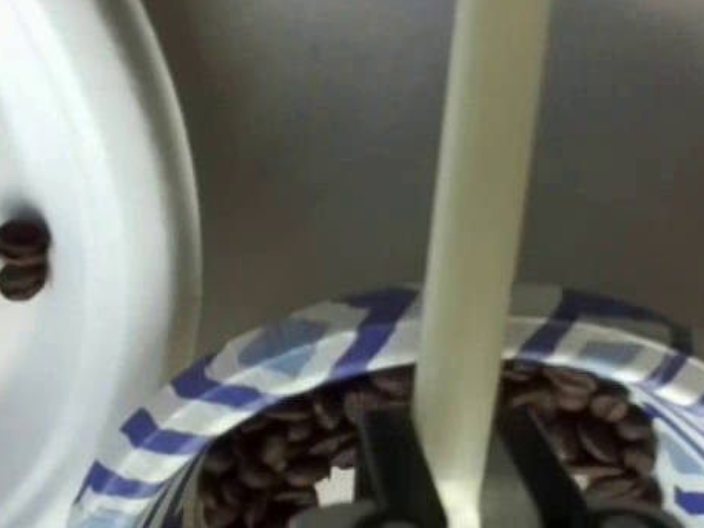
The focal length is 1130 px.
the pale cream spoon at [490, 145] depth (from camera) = 0.147 meters
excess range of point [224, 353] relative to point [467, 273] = 0.028 meters
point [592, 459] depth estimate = 0.231 meters
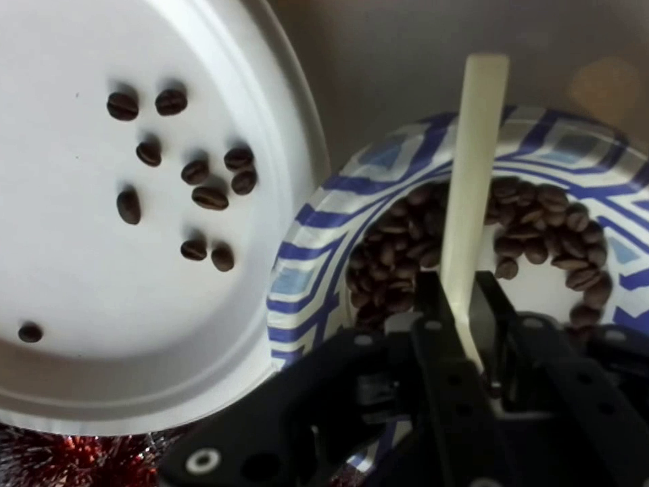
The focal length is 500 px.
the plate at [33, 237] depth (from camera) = 0.207 meters
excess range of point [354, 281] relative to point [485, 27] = 0.026 meters
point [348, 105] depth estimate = 0.169 meters
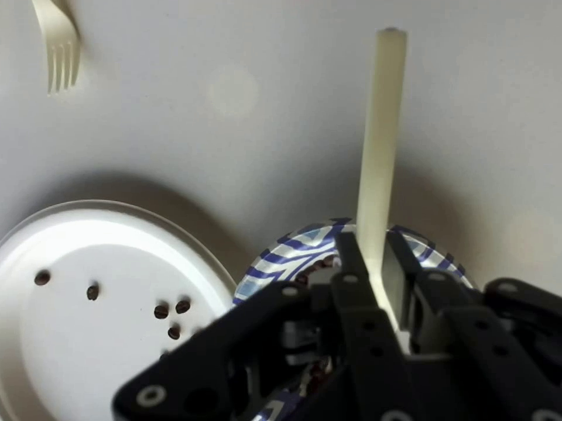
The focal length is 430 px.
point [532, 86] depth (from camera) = 0.229 meters
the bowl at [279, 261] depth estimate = 0.221 meters
